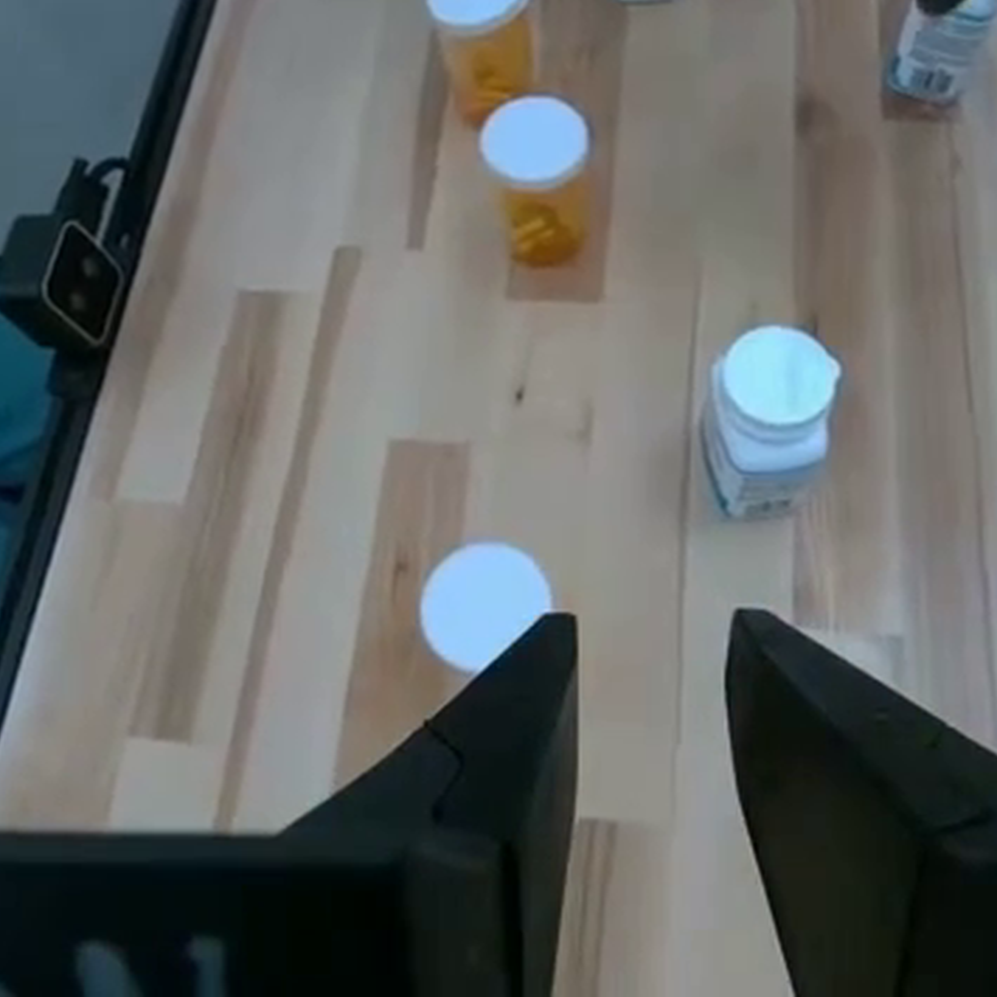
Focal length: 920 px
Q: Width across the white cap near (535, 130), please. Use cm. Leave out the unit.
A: 4.5
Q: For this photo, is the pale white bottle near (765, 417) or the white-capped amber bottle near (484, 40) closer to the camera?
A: pale white bottle
